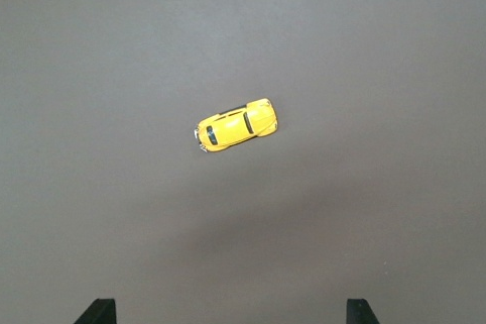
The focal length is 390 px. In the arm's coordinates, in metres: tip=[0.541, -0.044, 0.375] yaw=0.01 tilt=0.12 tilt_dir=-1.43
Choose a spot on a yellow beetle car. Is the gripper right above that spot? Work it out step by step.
Yellow beetle car: pixel (236, 123)
Where the gripper would land: (245, 146)
Gap right in the image ≈ -0.010 m
Gap up in the image ≈ 0.035 m
Image right, in the arm's axes = (cos(yaw), sin(yaw)) = (cos(0.01), sin(0.01)) = (1.000, 0.010)
Image up, in the arm's axes = (-sin(yaw), cos(yaw)) = (-0.010, 1.000)
Move = gap right * image right + gap up * image up = -0.010 * (1.000, 0.010) + 0.035 * (-0.010, 1.000) = (-0.010, 0.035) m
Goal = tip + move = (0.541, -0.044) + (-0.010, 0.035) = (0.531, -0.009) m
Distance to move = sqrt((-0.010)^2 + 0.035^2) = 0.036 m
Lined up (within 0.02 m)? 0.036 >= 0.02, so no
